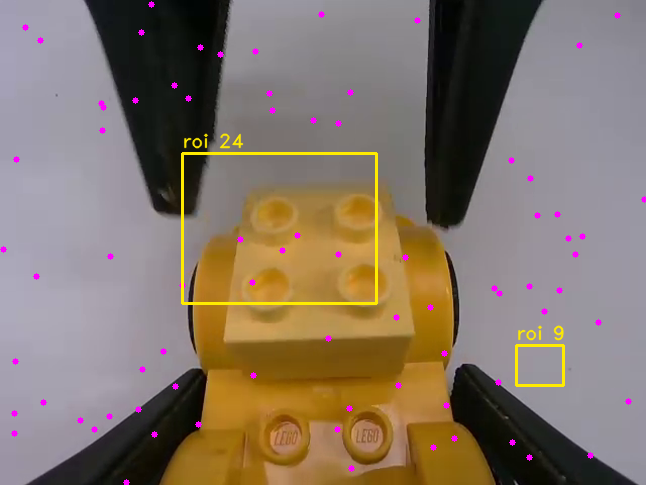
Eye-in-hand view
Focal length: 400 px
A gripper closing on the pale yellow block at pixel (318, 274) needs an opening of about 33 mm.
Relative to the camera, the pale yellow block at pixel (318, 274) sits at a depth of 75 mm.
